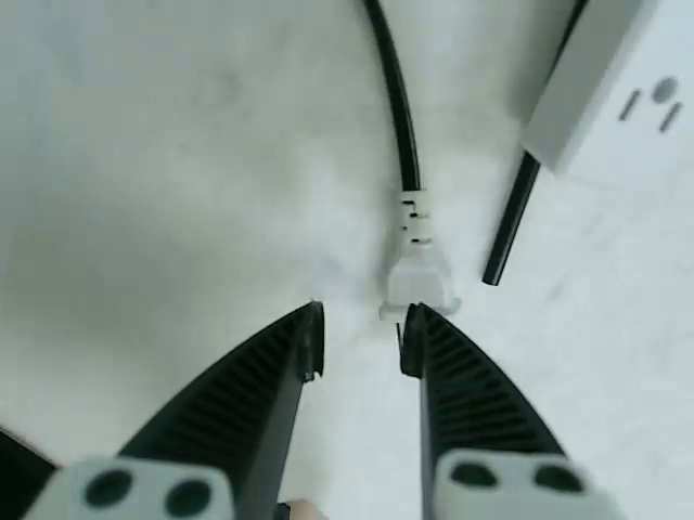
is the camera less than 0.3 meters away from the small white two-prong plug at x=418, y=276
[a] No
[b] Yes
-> b
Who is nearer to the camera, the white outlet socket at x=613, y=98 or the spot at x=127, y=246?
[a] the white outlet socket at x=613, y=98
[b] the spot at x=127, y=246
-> a
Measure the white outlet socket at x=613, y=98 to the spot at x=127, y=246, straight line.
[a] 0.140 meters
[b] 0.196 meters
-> a
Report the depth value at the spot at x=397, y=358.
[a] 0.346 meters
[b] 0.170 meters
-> b
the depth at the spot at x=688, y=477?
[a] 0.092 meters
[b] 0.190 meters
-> b
